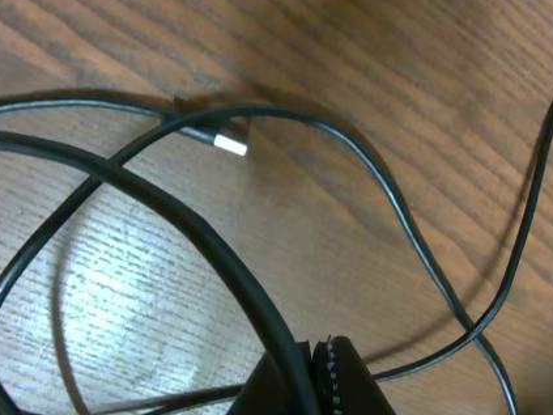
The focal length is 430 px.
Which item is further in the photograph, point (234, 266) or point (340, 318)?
point (340, 318)

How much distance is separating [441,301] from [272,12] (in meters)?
0.160

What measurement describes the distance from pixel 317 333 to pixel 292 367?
0.140 meters

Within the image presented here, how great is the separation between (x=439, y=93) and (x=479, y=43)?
1.15 inches

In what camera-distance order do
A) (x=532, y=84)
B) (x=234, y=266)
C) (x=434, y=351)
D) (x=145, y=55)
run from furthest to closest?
(x=434, y=351) > (x=532, y=84) > (x=145, y=55) > (x=234, y=266)

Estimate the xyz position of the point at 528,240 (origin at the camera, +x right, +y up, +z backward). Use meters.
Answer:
(0.133, -0.017, -0.213)

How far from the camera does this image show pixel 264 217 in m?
0.193

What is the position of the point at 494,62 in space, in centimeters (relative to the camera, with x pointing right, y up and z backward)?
(10.3, 6.8, -19.2)

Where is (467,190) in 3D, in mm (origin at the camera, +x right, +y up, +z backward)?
(94, 8, -203)

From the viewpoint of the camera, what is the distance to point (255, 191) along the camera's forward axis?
19.1 centimetres

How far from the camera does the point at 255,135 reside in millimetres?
186

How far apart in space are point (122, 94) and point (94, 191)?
1.63 inches

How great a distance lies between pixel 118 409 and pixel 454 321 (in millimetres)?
172

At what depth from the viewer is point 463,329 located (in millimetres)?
219

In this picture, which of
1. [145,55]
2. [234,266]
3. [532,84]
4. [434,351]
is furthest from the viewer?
[434,351]

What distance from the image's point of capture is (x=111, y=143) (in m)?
0.179

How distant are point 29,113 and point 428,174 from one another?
0.564 ft

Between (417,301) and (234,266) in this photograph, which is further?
(417,301)

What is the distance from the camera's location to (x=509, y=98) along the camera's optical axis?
0.196m

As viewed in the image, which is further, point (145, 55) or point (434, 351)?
point (434, 351)

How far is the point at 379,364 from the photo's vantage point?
21.6 cm

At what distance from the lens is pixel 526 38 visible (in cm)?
19.1

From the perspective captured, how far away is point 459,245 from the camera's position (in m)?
0.208
